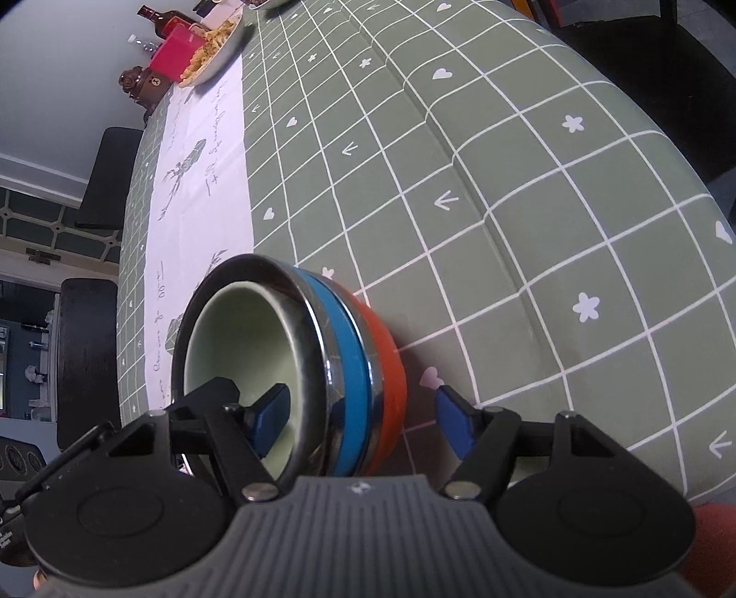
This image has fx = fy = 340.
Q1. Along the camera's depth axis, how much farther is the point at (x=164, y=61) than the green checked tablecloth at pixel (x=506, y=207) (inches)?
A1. 16.7 inches.

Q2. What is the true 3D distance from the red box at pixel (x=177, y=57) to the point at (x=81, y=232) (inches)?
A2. 51.6 inches.

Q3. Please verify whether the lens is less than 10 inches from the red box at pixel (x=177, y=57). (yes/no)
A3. No.

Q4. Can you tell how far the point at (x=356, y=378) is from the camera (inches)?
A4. 4.7 inches.

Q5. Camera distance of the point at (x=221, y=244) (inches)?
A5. 13.7 inches.

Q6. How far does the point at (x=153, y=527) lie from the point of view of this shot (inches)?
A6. 1.6 inches.

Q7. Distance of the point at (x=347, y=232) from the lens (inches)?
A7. 9.6 inches.

